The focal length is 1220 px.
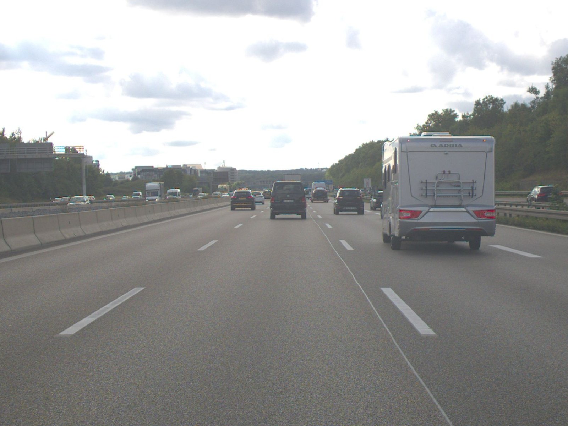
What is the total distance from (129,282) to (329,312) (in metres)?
5.49

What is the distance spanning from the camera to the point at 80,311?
14958mm

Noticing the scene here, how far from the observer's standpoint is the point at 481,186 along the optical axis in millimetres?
26886

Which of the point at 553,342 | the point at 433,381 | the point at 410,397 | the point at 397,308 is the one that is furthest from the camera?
the point at 397,308

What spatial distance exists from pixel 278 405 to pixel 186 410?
26.0 inches

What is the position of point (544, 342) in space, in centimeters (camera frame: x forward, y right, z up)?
(1188, 255, -125)

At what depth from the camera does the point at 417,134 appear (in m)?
27.2

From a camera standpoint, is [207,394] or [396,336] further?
[396,336]

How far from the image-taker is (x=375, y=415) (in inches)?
321

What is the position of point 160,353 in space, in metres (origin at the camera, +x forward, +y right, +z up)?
(11.15, -1.13, -1.28)

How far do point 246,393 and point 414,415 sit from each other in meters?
1.44

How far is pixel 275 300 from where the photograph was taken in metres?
16.2

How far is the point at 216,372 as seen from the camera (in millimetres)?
10024

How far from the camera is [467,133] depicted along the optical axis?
2725cm

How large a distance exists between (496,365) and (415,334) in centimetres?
218

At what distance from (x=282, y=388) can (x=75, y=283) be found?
10.3 meters

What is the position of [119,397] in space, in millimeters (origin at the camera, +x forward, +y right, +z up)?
(8890, -1200, -1331)

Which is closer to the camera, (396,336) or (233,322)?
(396,336)

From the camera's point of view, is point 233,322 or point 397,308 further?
point 397,308

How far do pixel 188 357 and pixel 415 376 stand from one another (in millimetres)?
2238

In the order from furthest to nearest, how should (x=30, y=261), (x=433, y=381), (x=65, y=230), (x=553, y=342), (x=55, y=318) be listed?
(x=65, y=230) → (x=30, y=261) → (x=55, y=318) → (x=553, y=342) → (x=433, y=381)

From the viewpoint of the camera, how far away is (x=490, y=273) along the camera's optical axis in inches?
837

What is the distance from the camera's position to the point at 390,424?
7726 millimetres
